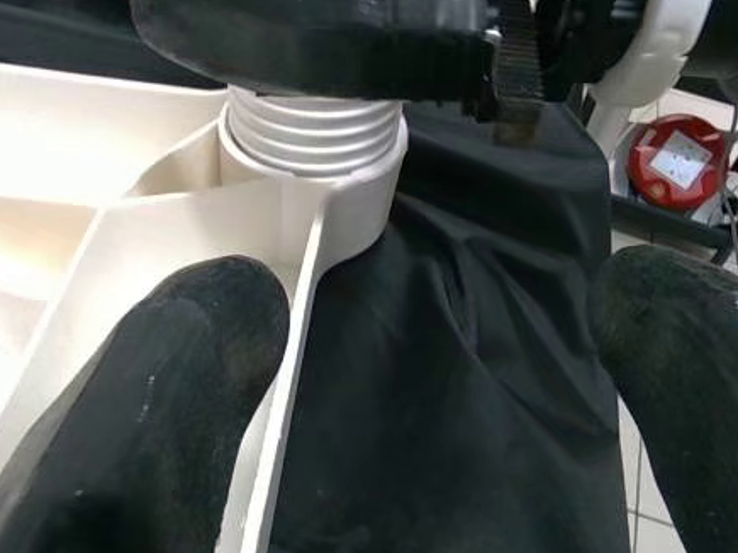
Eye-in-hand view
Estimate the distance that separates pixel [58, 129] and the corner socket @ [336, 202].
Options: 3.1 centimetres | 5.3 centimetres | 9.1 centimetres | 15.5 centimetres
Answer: 9.1 centimetres
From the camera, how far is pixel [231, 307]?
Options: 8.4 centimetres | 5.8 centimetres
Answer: 8.4 centimetres
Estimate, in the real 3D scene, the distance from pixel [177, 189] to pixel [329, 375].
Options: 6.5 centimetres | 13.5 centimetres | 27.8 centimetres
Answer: 6.5 centimetres
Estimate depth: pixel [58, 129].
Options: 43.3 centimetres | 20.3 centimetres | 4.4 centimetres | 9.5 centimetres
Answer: 20.3 centimetres
